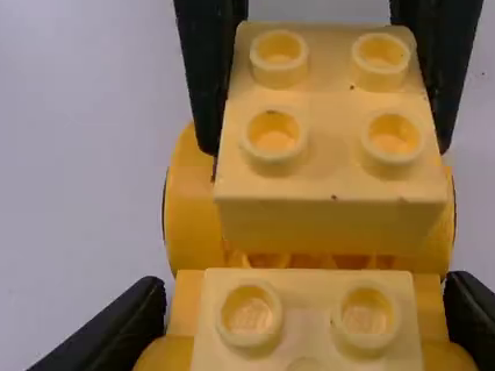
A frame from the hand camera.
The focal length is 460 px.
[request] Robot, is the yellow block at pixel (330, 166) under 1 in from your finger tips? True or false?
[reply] False.
